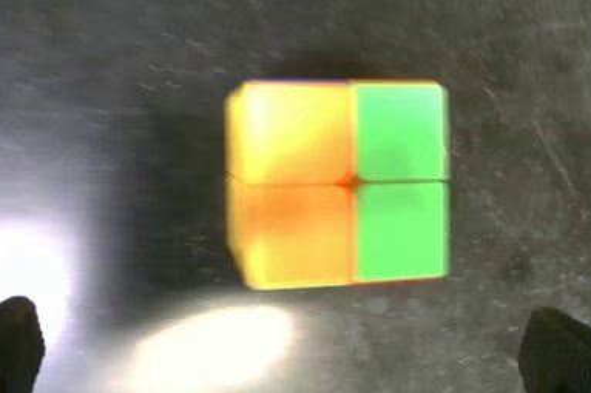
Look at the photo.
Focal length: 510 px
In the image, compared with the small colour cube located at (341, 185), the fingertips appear lower.
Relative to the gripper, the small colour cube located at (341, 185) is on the right.
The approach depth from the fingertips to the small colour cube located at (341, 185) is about 1.3 inches.
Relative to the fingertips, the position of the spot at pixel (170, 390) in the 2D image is lower.
